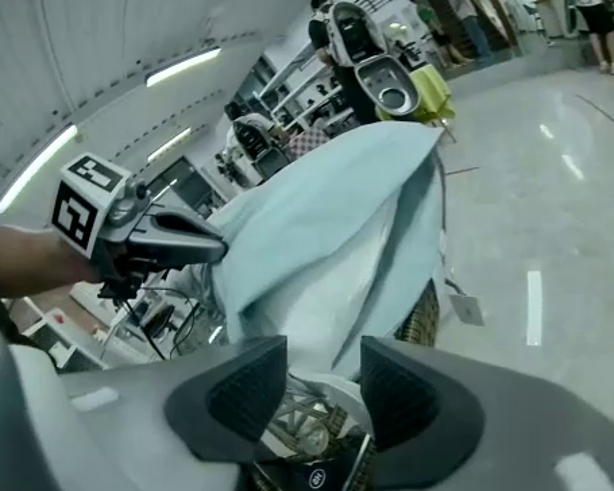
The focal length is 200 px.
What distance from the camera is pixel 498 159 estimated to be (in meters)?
1.00

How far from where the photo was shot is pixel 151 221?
0.640 feet

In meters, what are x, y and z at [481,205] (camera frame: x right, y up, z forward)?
(0.998, 0.225, 0.921)

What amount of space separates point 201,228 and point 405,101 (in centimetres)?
143.0

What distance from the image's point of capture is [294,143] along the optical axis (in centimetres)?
232.5

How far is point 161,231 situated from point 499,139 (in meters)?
2.06

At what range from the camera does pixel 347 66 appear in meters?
1.01

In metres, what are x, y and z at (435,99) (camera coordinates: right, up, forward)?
(1.001, 1.166, 1.209)

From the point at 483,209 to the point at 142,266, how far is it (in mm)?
1376

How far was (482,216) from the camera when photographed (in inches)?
34.52

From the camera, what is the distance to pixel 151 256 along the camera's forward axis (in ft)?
0.61

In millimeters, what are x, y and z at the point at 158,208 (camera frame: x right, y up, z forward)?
(-180, 43, 217)

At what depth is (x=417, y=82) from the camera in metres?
1.16

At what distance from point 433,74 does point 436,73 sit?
55mm

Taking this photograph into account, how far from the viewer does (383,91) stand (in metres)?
1.06

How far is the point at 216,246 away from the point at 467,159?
5.884 feet

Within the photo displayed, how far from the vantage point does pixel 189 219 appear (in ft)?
0.76

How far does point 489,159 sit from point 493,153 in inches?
3.91
